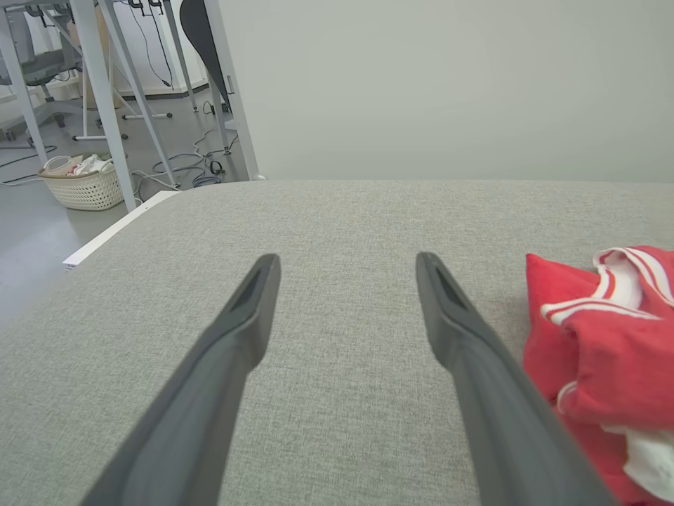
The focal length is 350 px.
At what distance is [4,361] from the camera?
0.256 meters

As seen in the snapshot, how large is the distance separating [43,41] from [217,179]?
5.433ft

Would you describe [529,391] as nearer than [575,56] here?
Yes

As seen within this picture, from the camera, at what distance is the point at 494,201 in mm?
363

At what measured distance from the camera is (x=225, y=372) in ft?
0.227

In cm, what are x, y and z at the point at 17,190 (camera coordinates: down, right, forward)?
(-29.3, -150.9, 153.6)

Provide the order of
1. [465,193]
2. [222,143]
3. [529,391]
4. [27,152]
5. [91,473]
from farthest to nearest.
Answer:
[27,152]
[222,143]
[465,193]
[91,473]
[529,391]

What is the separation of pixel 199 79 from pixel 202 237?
2679mm

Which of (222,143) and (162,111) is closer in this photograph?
(222,143)

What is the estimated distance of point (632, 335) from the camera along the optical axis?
109 millimetres

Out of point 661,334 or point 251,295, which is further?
point 661,334

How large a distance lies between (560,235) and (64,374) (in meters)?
0.409

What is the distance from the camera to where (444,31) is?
511 millimetres

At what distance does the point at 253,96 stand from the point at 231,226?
1.345 ft

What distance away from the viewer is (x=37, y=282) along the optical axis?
3.143 ft

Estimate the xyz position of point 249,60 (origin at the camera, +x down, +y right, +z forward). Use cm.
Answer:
(-36.0, -16.3, 61.9)

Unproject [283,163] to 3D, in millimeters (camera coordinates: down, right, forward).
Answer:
(-197, -118, 742)

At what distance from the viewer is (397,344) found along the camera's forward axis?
0.227m

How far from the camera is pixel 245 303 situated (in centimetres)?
8.4

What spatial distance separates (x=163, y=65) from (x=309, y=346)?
272.6 centimetres

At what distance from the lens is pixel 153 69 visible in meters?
2.287

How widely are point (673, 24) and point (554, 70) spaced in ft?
0.493

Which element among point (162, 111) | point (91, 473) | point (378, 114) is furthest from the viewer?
point (162, 111)
